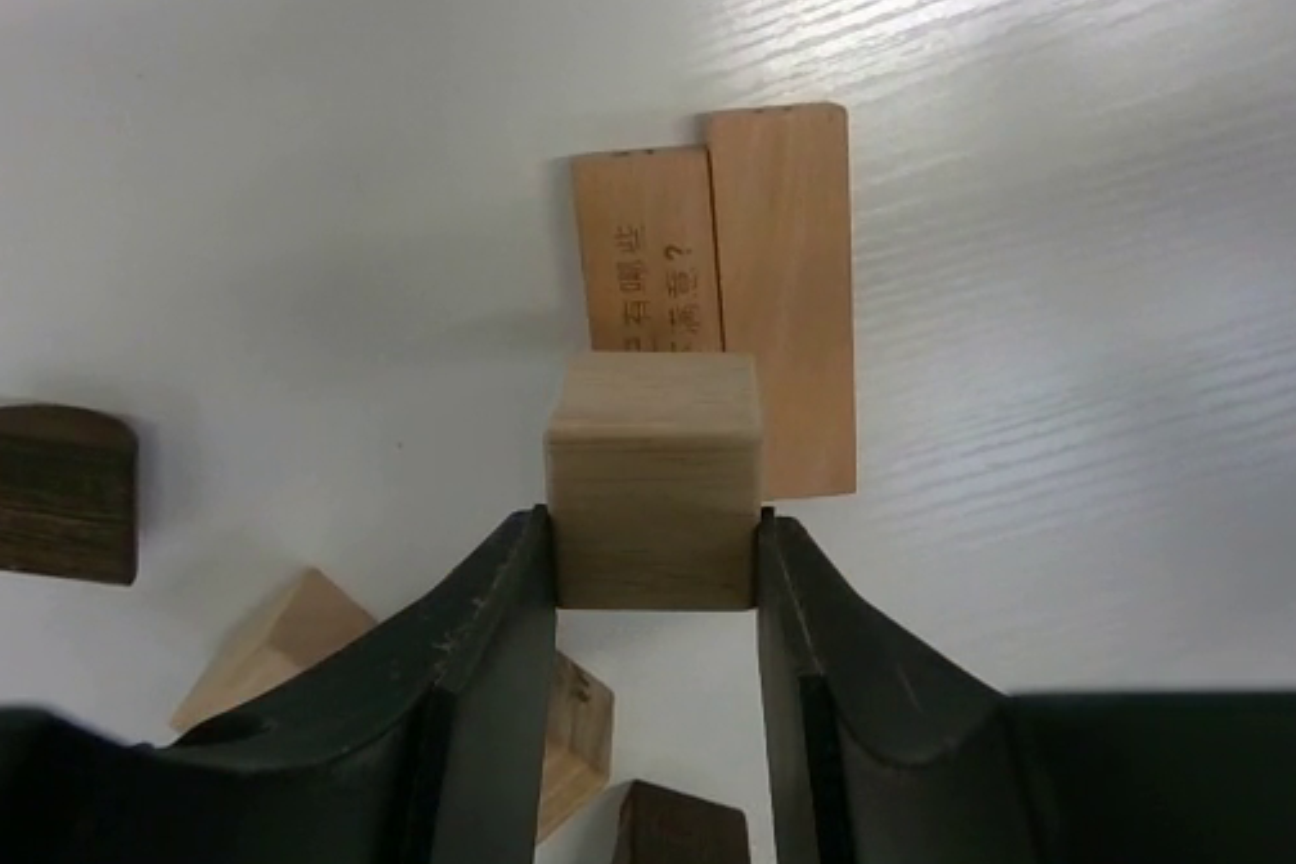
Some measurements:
If we keep only the pixel columns to the right of the light tan wooden block at 654,435's center, is the dark brown cube at 37,479's center kept?

No

Is the x-value of the dark brown cube at 37,479 larger than that of the light tan wooden block at 654,435 in the image?

No

